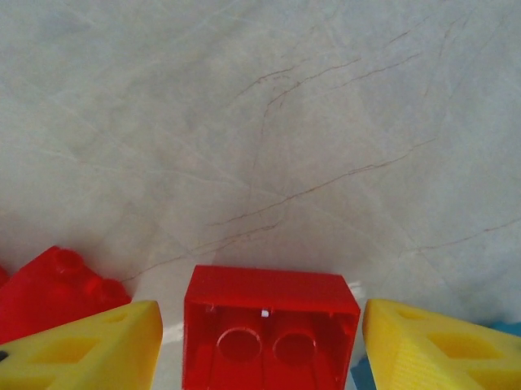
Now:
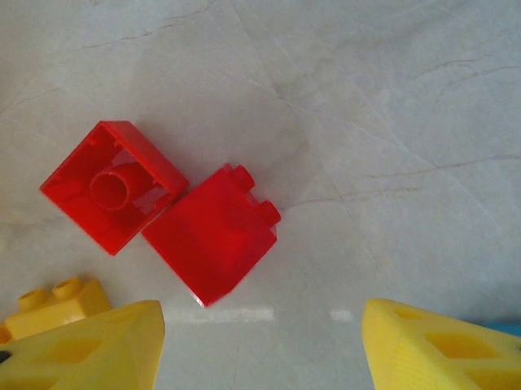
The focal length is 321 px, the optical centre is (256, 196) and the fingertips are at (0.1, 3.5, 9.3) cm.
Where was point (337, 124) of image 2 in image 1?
[158, 176]
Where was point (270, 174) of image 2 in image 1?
[104, 246]
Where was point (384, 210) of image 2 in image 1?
[243, 255]
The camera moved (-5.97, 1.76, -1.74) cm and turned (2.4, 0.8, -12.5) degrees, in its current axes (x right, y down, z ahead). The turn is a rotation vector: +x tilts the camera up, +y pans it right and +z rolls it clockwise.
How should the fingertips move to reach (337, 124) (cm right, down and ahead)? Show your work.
Same point in image 1: (158, 176)
Lens distortion: small
Without the rotation = (158, 176) rotated by (-2.4, -0.8, 12.5) degrees = (159, 168)
Shift in x = 159 − 337 = -178 px
Pixels from centre = 159 − 256 = -97 px
Depth = (focal length × move right − pixels from centre × move ahead) ÷ shift = (321 × (-5.97) − (-97) × (-1.74)) ÷ (-178) = (-1916.37 − 168.78) ÷ (-178) = -2085.15 ÷ (-178) = 11.7 cm
Right of the camera = (x − centre x) × depth ÷ focal length = (337 − 256) × 11.7 ÷ 321 = 3.0 cm
Down from the camera = (y − centre y) × depth ÷ focal length = (124 − 196) × 11.7 ÷ 321 = -2.6 cm
Offset = (right, down, depth) − fingertips = (3.0, -2.6, 11.7) − (0.1, 3.5, 9.3) = (2.9, -6.1, 2.4) cm
Between the fingers? no
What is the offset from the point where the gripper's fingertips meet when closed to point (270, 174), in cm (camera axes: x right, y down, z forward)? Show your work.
Same point in image 1: (104, 246)
Lens distortion: small
Without the rotation = (104, 246) rotated by (-2.4, -0.8, 12.5) degrees = (89, 225)
Shift in x = 89 − 270 = -181 px
Pixels from centre = 89 − 256 = -167 px
Depth = (focal length × move right − pixels from centre × move ahead) ÷ shift = (321 × (-5.97) − (-167) × (-1.74)) ÷ (-181) = (-1916.37 − 290.58) ÷ (-181) = -2206.95 ÷ (-181) = 12.2 cm
Right of the camera = (x − centre x) × depth ÷ focal length = (270 − 256) × 12.2 ÷ 321 = 0.5 cm
Down from the camera = (y − centre y) × depth ÷ focal length = (174 − 196) × 12.2 ÷ 321 = -0.8 cm
Offset = (right, down, depth) − fingertips = (0.5, -0.8, 12.2) − (0.1, 3.5, 9.3) = (0.4, -4.3, 2.9) cm
Between the fingers? no
